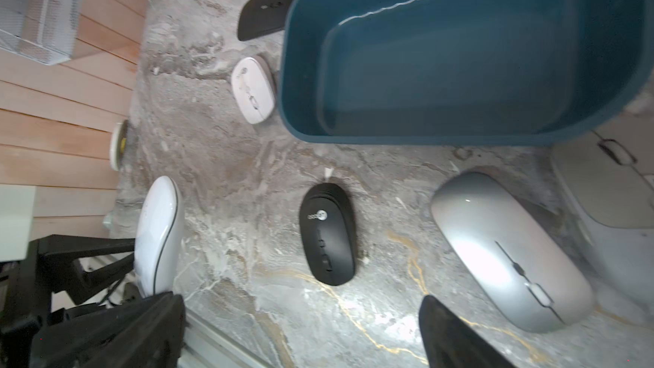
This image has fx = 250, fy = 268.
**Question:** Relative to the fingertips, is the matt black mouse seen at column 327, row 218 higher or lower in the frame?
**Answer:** higher

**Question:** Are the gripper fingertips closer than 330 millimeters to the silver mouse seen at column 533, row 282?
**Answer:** yep

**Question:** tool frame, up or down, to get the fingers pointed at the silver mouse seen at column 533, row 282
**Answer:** down

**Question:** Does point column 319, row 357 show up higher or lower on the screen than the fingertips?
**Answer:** lower

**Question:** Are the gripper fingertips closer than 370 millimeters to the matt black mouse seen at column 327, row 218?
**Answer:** yep

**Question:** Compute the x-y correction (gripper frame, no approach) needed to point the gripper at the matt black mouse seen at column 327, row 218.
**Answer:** 25 millimeters right, 72 millimeters down

